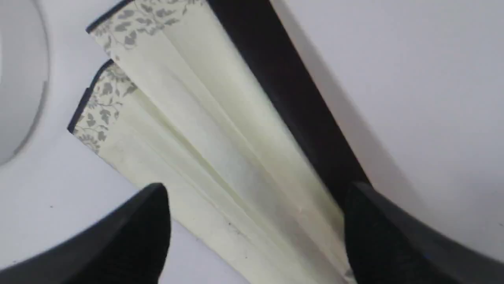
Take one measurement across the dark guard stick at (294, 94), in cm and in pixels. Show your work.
True span ≈ 2.2 cm
Endpoints: (275, 107), (313, 83)
Span in pixels = sqrt((313 - 275)^2 + (107 - 83)^2) = 45 px
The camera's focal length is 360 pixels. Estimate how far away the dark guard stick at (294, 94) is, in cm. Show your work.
Distance = focal length * true span / span in pixels = 360 * 2.2 / 45 = 17.6 cm
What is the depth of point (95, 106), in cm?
22.8
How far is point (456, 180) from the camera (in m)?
0.153
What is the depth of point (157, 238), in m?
0.107
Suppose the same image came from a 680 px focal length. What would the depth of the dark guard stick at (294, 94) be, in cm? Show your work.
Distance = focal length * true span / span in pixels = 680 * 2.2 / 45 = 33.2 cm
